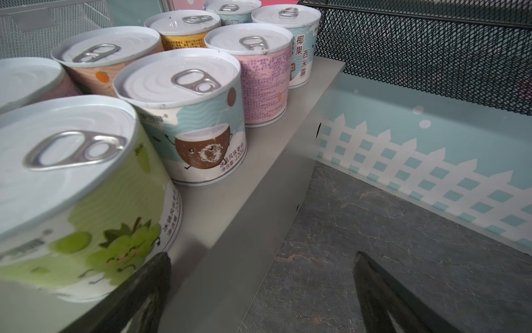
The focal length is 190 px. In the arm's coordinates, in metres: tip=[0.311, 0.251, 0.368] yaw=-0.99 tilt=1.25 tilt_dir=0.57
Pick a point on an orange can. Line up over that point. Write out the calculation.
Orange can: pixel (95, 53)
Going straight down, the gripper lands at: (258, 332)
Error right in the image ≈ -0.122 m
Error up in the image ≈ 0.119 m
Image right, in the arm's axes = (cos(yaw), sin(yaw)) = (cos(-0.99), sin(-0.99)) = (0.549, -0.836)
Image up, in the arm's axes = (-sin(yaw), cos(yaw)) = (0.836, 0.549)
Move = error right × image right + error up × image up = -0.122 × (0.549, -0.836) + 0.119 × (0.836, 0.549) = (0.033, 0.167) m
Target = tip + move = (0.311, 0.251) + (0.033, 0.167) = (0.344, 0.418) m
Distance to move = √(0.033² + 0.167²) = 0.170 m
Lined up already (within 0.02 m)? 0.170 ≥ 0.02, so no
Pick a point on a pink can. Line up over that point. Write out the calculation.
Pink can: pixel (41, 82)
Going straight down, the gripper lands at: (258, 332)
Error right in the image ≈ -0.126 m
Error up in the image ≈ 0.076 m
Image right, in the arm's axes = (cos(yaw), sin(yaw)) = (cos(-0.99), sin(-0.99)) = (0.549, -0.836)
Image up, in the arm's axes = (-sin(yaw), cos(yaw)) = (0.836, 0.549)
Move = error right × image right + error up × image up = -0.126 × (0.549, -0.836) + 0.076 × (0.836, 0.549) = (-0.006, 0.147) m
Target = tip + move = (0.311, 0.251) + (-0.006, 0.147) = (0.305, 0.398) m
Distance to move = √((-0.006)² + 0.147²) = 0.147 m
Lined up already (within 0.02 m)? 0.147 ≥ 0.02, so no
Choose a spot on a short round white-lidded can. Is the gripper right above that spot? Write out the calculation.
Short round white-lidded can: pixel (259, 44)
Going straight down, the gripper lands at: (258, 332)
Error right in the image ≈ 0.000 m
Error up in the image ≈ 0.134 m
Image right, in the arm's axes = (cos(yaw), sin(yaw)) = (cos(-0.99), sin(-0.99)) = (0.549, -0.836)
Image up, in the arm's axes = (-sin(yaw), cos(yaw)) = (0.836, 0.549)
Move = error right × image right + error up × image up = 0.000 × (0.549, -0.836) + 0.134 × (0.836, 0.549) = (0.112, 0.074) m
Target = tip + move = (0.311, 0.251) + (0.112, 0.074) = (0.423, 0.325) m
Distance to move = √(0.112² + 0.074²) = 0.134 m
Lined up (within 0.02 m)? 0.134 ≥ 0.02, so no
